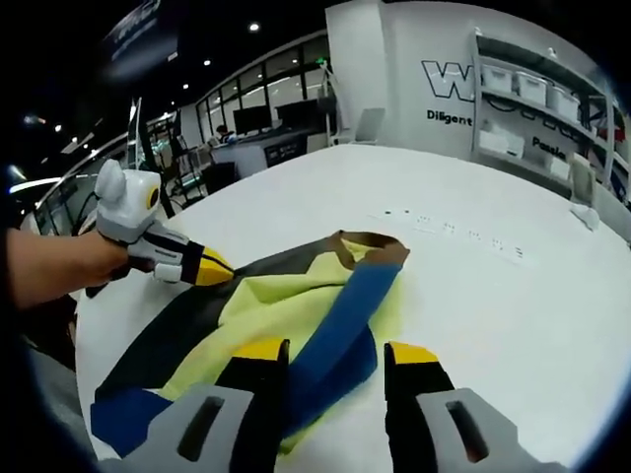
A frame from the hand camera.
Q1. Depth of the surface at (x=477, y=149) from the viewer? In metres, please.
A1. 1.253 m

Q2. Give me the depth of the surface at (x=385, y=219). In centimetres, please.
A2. 31.3 cm

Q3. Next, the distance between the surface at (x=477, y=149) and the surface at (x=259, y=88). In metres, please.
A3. 4.220 m

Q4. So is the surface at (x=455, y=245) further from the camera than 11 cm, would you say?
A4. yes

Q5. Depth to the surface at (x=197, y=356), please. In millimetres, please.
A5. 129 mm

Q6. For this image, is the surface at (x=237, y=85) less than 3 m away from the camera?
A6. no

